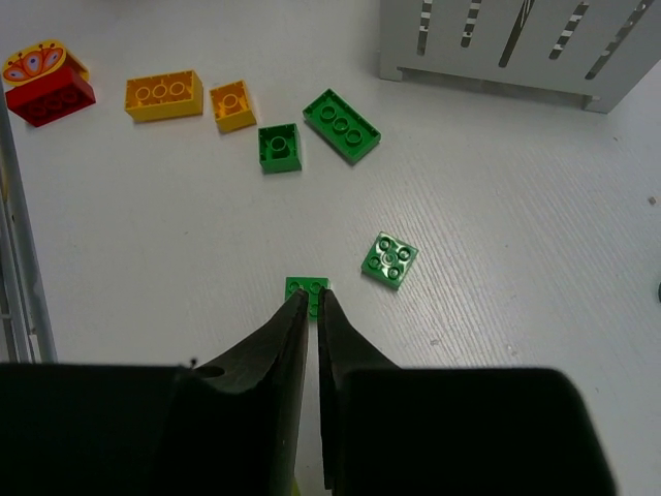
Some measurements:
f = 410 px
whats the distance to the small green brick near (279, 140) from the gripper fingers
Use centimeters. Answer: 21.6 cm
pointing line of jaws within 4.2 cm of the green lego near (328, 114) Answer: No
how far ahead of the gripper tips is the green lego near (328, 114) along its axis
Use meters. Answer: 0.229 m
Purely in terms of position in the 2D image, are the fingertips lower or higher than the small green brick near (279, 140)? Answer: Lower
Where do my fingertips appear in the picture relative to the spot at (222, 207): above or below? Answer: Below
